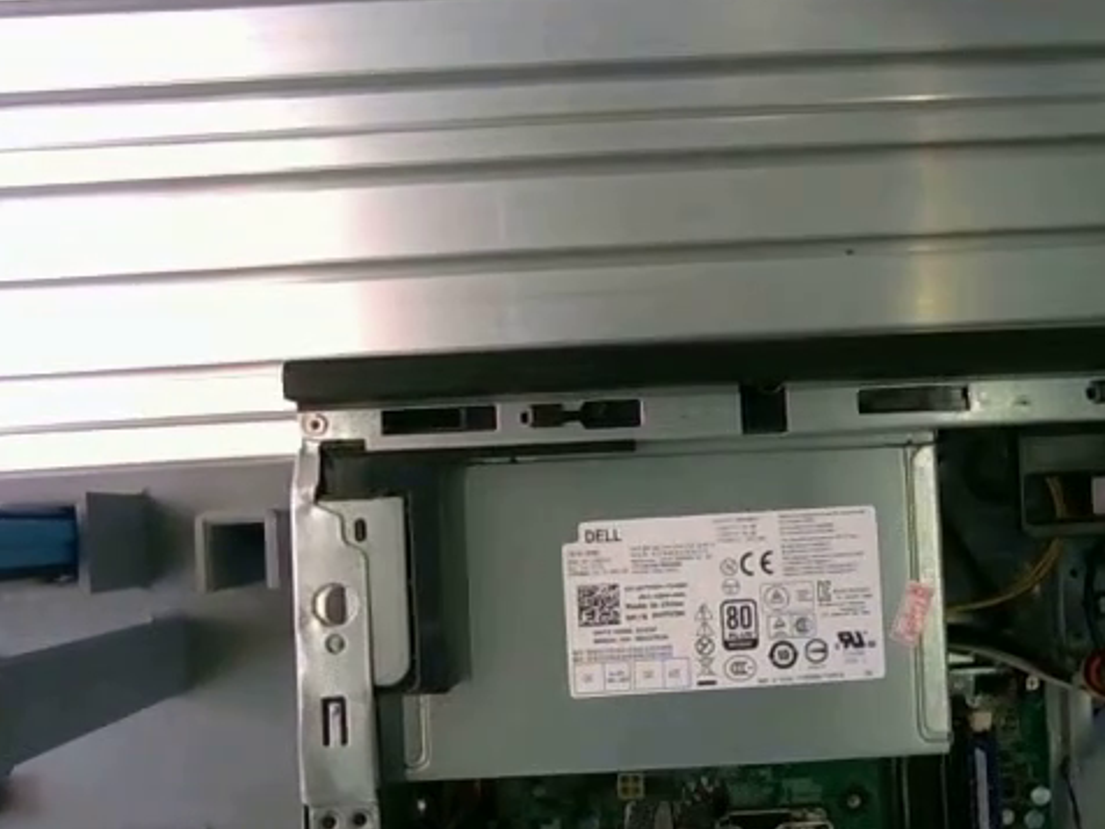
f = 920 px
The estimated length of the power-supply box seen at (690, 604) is 11 cm.
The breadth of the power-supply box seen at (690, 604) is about 8 cm.
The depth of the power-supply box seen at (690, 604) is 22 cm.
